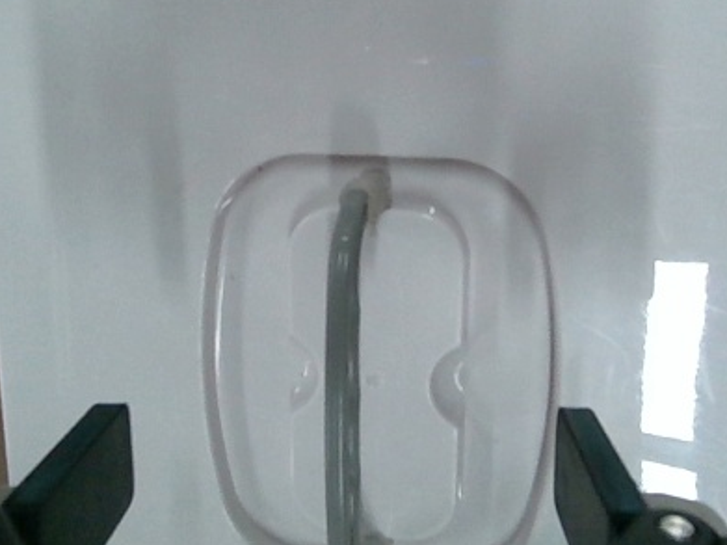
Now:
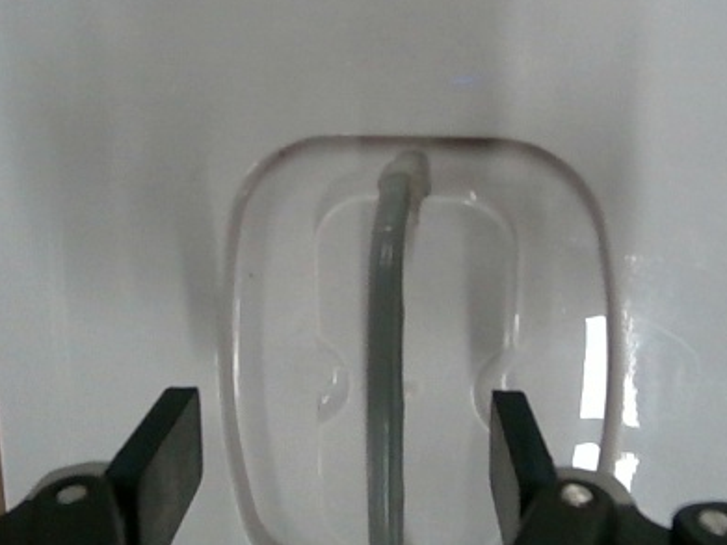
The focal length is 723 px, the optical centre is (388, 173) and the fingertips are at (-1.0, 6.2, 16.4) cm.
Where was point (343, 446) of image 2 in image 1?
[312, 432]
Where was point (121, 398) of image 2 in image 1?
[115, 384]
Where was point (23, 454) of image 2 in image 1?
[24, 434]
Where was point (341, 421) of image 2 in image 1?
[310, 409]
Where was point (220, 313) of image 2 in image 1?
[204, 311]
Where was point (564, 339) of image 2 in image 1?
[511, 339]
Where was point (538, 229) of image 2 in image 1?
[487, 240]
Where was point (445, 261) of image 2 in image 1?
[403, 267]
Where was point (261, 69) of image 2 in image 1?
[242, 93]
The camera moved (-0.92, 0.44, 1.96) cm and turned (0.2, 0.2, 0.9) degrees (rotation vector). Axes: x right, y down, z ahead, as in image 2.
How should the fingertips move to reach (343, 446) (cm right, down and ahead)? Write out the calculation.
In image 1: (312, 432)
Lens distortion: small
With the camera's turn undone = (312, 432) rotated by (-0.2, -0.2, -0.9) degrees = (313, 436)
Shift in x = 313 - 343 = -30 px
Pixels from centre = 313 - 388 = -75 px
Depth = (focal length * move right - pixels from centre * move ahead) / shift = (723 * (-0.92) - (-75) * 1.96) / (-30) = (-665.16 - (-147)) / (-30) = -518.16 / (-30) = 17.3 cm
Right of the camera = (x - centre x) * depth / focal length = (343 - 388) * 17.3 / 723 = -1.1 cm
Down from the camera = (y - centre y) * depth / focal length = (446 - 173) * 17.3 / 723 = 6.5 cm
Offset = (right, down, depth) - fingertips = (-1.1, 6.5, 17.3) - (-1.0, 6.2, 16.4) = (-0.1, 0.3, 0.9) cm
Would the fingertips close on that exact spot? maybe
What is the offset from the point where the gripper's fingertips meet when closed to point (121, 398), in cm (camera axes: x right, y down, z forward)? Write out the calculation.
In image 1: (115, 384)
Lens distortion: small
With the camera's turn undone = (115, 384) rotated by (-0.2, -0.2, -0.9) degrees = (115, 391)
Shift in y = 391 - 398 = -7 px, too small to triangulate
Estimated depth ~ 18.6 cm
Right of the camera = (x - centre x) * depth / focal length = (121 - 388) * 18.6 / 723 = -6.9 cm
Down from the camera = (y - centre y) * depth / focal length = (398 - 173) * 18.6 / 723 = 5.8 cm
Offset = (right, down, depth) - fingertips = (-6.9, 5.8, 18.6) - (-1.0, 6.2, 16.4) = (-5.9, -0.4, 2.2) cm
Would the fingertips close on that exact spot? no
